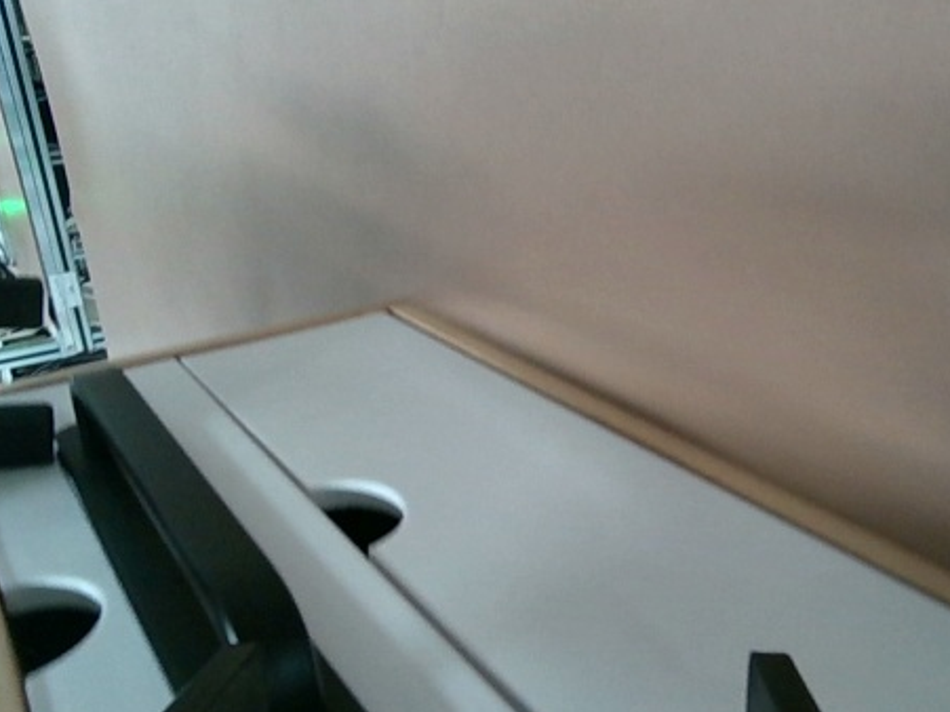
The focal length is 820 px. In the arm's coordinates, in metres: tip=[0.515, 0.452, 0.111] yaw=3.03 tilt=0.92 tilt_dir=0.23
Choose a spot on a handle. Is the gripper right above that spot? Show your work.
Handle: pixel (163, 491)
Going straight down, the gripper lands at: (835, 485)
Error right in the image ≈ -0.109 m
Error up in the image ≈ 0.005 m
Image right, in the arm's axes = (cos(yaw), sin(yaw)) = (cos(3.03), sin(3.03)) = (-0.994, 0.111)
Image up, in the arm's axes = (-sin(yaw), cos(yaw)) = (-0.111, -0.994)
Move = error right × image right + error up × image up = -0.109 × (-0.994, 0.111) + 0.005 × (-0.111, -0.994) = (0.108, -0.017) m
Target = tip + move = (0.515, 0.452) + (0.108, -0.017) = (0.623, 0.435) m
Distance to move = √(0.108² + (-0.017)²) = 0.109 m
Lined up (within 0.02 m)? 0.109 ≥ 0.02, so no
